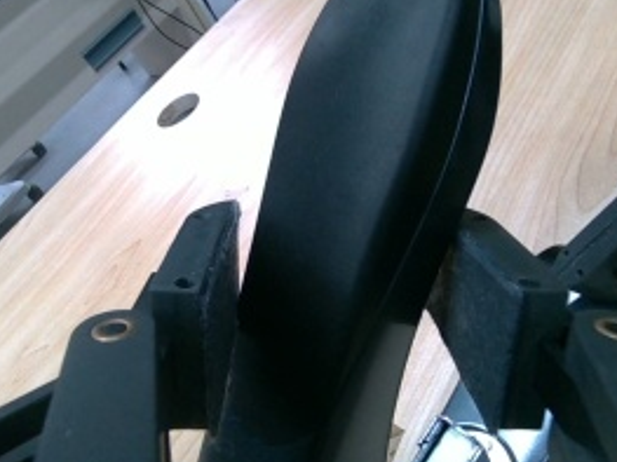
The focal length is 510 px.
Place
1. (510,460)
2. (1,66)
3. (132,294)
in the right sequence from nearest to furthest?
(510,460)
(132,294)
(1,66)

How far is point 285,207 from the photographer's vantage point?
0.089 meters

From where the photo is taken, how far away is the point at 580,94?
29.7cm

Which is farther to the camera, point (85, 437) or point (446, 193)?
point (446, 193)

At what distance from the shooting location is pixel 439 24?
79 millimetres

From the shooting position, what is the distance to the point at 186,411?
78 mm

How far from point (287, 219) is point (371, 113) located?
2.3 cm

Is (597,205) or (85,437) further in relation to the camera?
(597,205)

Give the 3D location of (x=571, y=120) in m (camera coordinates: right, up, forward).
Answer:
(0.147, 0.062, 0.289)

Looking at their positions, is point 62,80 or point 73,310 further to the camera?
point 62,80

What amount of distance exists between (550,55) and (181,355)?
33.4 centimetres

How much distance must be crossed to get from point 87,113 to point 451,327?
225.6 cm

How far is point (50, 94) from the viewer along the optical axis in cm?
136.5

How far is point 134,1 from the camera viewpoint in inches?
57.04

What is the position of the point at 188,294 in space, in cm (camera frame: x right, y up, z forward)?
(-1.7, -0.9, 7.2)

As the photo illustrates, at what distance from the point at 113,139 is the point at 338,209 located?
0.487 metres

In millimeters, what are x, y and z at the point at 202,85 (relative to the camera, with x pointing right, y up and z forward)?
(-108, 148, 506)

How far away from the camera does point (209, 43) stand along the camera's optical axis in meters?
0.567

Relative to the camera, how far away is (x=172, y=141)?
46.1 cm

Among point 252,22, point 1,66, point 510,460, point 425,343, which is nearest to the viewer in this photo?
point 510,460

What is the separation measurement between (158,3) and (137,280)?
1395 mm

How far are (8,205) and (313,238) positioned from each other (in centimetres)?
193.1

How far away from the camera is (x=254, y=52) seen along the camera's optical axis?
50.5cm
